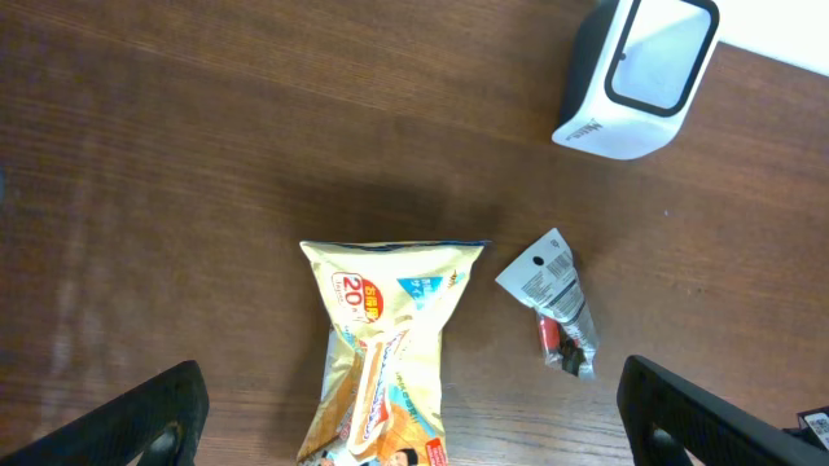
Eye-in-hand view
* **tool tip to the yellow snack bag seen at x=393, y=284:** 19.1 cm
